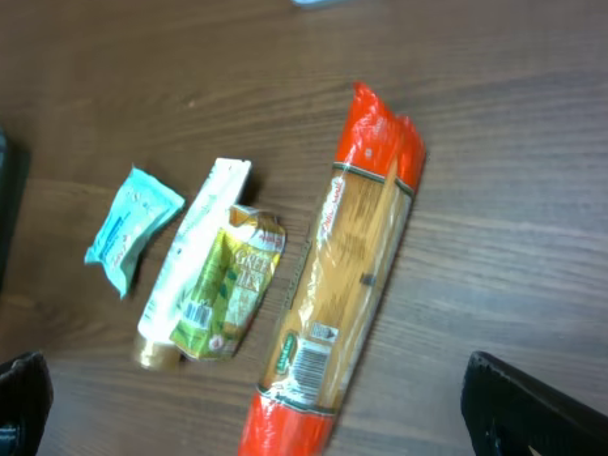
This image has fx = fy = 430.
A shout from the camera bounces off each object. Which of the teal wipes pack or the barcode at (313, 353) sends its echo back slower?
a) the barcode
b) the teal wipes pack
Answer:
b
If image x increased to the left instead, would the x of the teal wipes pack minus the x of the barcode be negative or positive?
a) positive
b) negative
Answer:
a
Moving your eyes upward from the bottom of the picture, which do you hit first: the barcode or the teal wipes pack?
a) the barcode
b) the teal wipes pack
Answer:
a
In a pixel editor, which arrow, left or right, would you hold to drag a marker placed on the teal wipes pack over to the barcode?
a) left
b) right
Answer:
b
